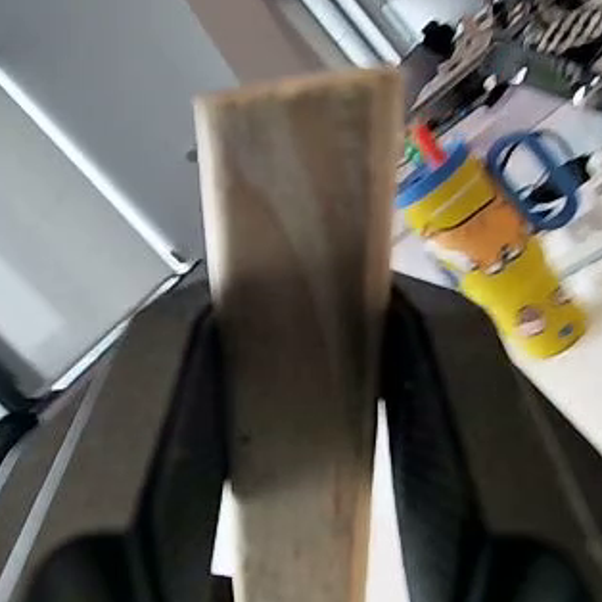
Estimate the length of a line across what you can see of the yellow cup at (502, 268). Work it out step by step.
True size ≈ 20.8 cm
Opposite edges: (427, 172), (565, 348)
Size in the image = √((565 - 427)² + (348 - 172)²) = 224 px
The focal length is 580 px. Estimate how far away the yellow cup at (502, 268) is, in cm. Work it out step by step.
Distance from the camera = focal length × true size / size in the image = 580 × 20.8 / 224 = 53.9 cm
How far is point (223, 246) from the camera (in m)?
0.078
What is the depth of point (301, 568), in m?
0.095
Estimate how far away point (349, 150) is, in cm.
7.2
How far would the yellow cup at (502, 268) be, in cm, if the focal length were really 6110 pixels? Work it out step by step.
Distance from the camera = focal length × true size / size in the image = 6110 × 20.8 / 224 = 567.4 cm
